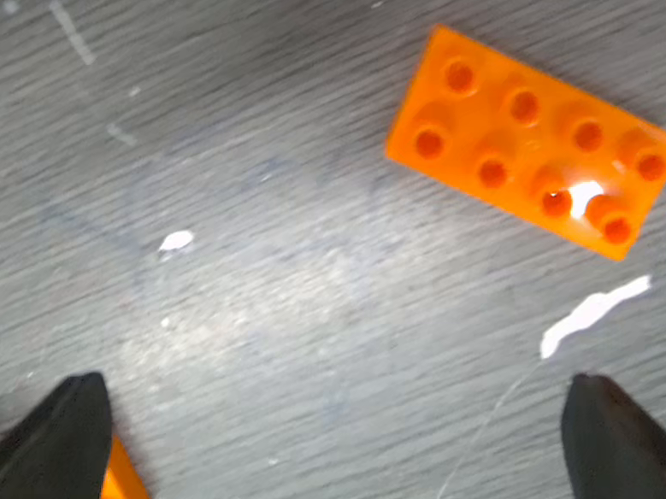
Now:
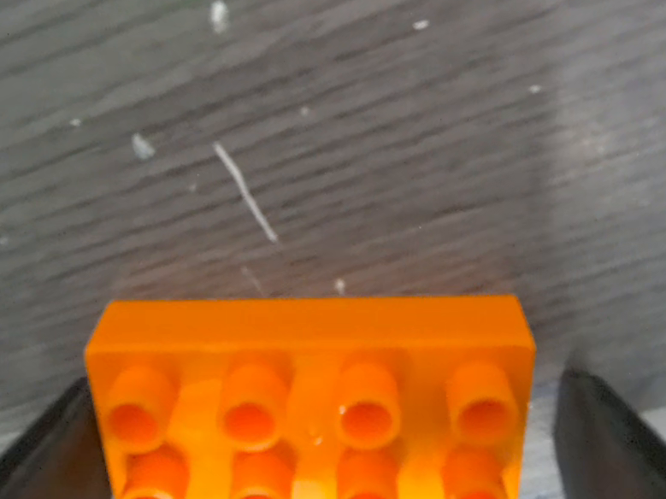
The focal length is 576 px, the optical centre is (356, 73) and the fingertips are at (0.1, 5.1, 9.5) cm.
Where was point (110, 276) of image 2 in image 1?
out of view
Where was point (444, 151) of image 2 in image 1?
out of view
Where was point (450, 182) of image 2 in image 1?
[188, 16]
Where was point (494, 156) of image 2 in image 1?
out of view
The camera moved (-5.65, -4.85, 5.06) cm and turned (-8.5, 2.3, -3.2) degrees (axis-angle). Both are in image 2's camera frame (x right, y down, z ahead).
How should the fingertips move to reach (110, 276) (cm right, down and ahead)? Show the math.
Same point in image 1: out of view, so can't triangulate
Depth ≈ 8.6 cm
Right of the camera ≈ -3.7 cm
Down from the camera ≈ 2.8 cm
Offset = (right, down, depth) - fingertips = (-3.7, 2.8, 8.6) - (0.1, 5.1, 9.5) = (-3.8, -2.3, -0.9) cm
If I closed now, would that point be between the fingertips? no
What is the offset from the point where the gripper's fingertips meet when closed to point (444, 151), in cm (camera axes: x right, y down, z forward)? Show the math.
Same point in image 1: out of view, so can't triangulate
Depth ≈ 7.8 cm
Right of the camera = (x - centre x) * depth / focal length = (444 - 356) * 7.8 / 576 = 1.2 cm
Down from the camera = (y - centre y) * depth / focal length = (151 - 73) * 7.8 / 576 = 1.1 cm
Offset = (right, down, depth) - fingertips = (1.2, 1.1, 7.8) - (0.1, 5.1, 9.5) = (1.1, -4.0, -1.7) cm
If I closed now, would that point be between the fingertips? no
